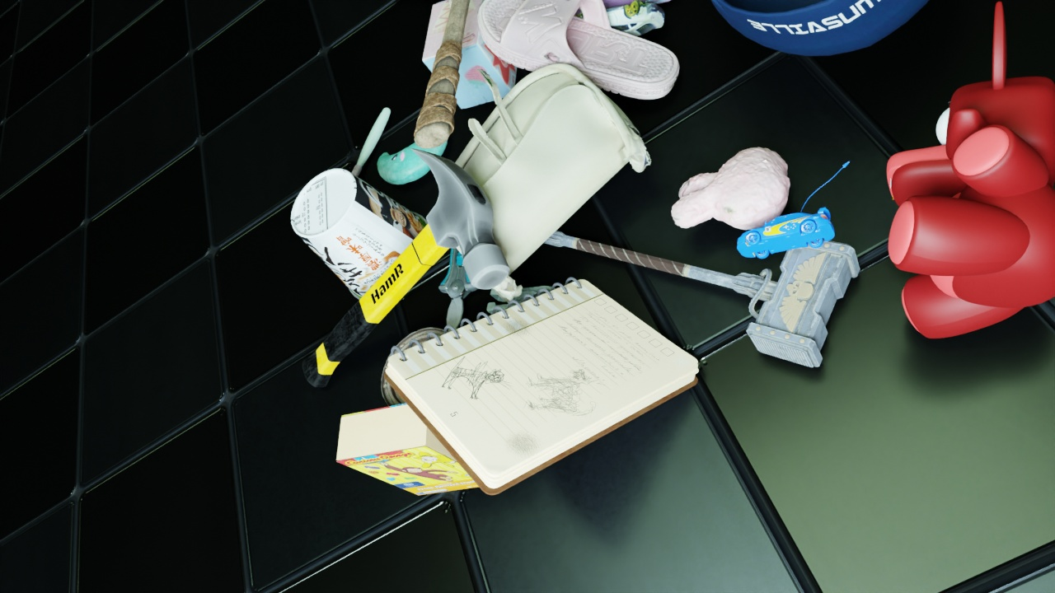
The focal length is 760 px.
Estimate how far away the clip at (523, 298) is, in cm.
76.4
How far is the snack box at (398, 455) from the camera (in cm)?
67.5
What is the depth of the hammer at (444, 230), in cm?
77.2
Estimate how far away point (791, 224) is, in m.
0.598
